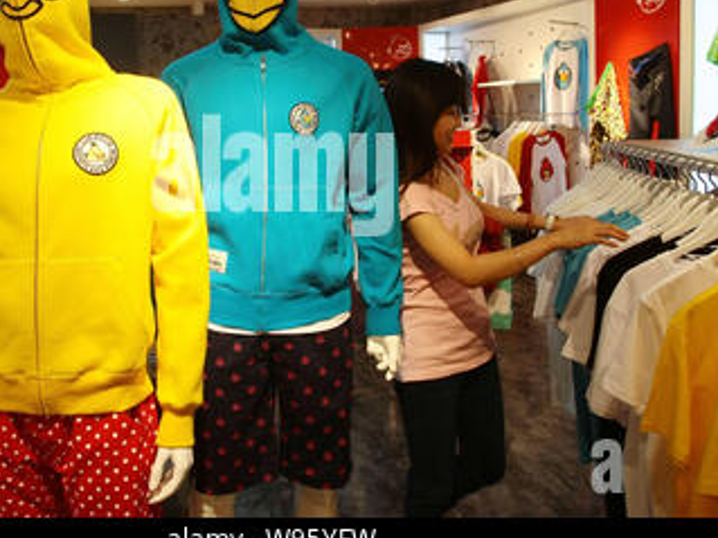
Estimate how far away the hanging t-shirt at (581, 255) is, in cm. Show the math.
Edge pixels: (635, 215), (553, 313)
Real size ≈ 34.7 cm
Size in pixels = √((635 - 553)² + (313 - 215)²) = 128 px
Focal length ≈ 660 px
Distance from the camera = focal length × real size / size in pixels = 660 × 34.7 / 128 = 178.9 cm
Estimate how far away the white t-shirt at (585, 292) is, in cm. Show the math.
Edge pixels: (645, 222), (573, 361)
Real size ≈ 38.7 cm
Size in pixels = √((645 - 573)² + (361 - 222)²) = 157 px
Distance from the camera = focal length × real size / size in pixels = 660 × 38.7 / 157 = 162.7 cm
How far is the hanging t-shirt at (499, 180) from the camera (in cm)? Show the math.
Edge pixels: (476, 143), (517, 209)
Real size ≈ 43.0 cm
Size in pixels = √((517 - 476)² + (209 - 143)²) = 78 px
Distance from the camera = focal length × real size / size in pixels = 660 × 43.0 / 78 = 363.8 cm
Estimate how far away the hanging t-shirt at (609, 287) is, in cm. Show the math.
Edge pixels: (678, 236), (587, 370)
Real size ≈ 37.6 cm
Size in pixels = √((678 - 587)² + (370 - 236)²) = 162 px
Distance from the camera = focal length × real size / size in pixels = 660 × 37.6 / 162 = 153.2 cm
